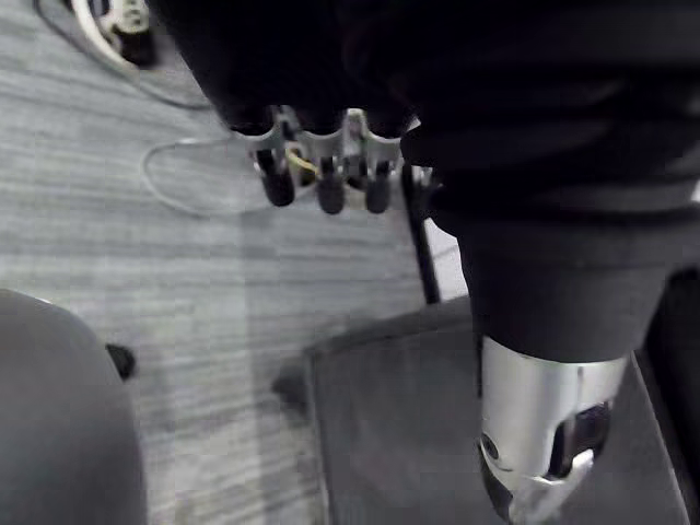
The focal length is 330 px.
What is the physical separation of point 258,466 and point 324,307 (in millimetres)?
303

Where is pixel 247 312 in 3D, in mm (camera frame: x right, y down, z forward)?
(-209, 72, 620)

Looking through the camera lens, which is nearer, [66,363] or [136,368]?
[66,363]

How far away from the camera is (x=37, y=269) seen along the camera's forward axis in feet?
1.615

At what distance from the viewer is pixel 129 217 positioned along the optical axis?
1.881 feet

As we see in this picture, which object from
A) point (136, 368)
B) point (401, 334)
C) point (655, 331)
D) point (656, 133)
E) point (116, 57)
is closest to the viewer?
point (656, 133)

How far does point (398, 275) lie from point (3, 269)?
0.705 m

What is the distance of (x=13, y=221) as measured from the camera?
19.48 inches

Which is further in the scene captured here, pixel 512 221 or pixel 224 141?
pixel 224 141

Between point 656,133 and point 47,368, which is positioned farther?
point 47,368

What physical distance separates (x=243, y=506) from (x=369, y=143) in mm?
601

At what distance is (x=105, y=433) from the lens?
0.167 meters

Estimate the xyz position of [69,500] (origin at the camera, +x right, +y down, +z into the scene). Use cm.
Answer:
(-12.7, 9.9, 14.3)

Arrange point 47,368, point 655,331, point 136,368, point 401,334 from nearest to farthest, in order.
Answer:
point 655,331 → point 47,368 → point 401,334 → point 136,368

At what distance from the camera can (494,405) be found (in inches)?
2.71

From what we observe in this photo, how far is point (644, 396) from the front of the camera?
127mm

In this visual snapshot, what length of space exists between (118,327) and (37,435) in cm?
44.4

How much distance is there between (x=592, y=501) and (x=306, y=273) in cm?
60.7

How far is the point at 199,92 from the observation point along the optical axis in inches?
28.12

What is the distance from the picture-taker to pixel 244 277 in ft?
2.088

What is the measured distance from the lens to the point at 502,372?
0.209ft

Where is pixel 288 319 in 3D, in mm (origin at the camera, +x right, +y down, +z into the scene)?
(-141, 91, 654)

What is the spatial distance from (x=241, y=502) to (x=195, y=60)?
62.9 centimetres
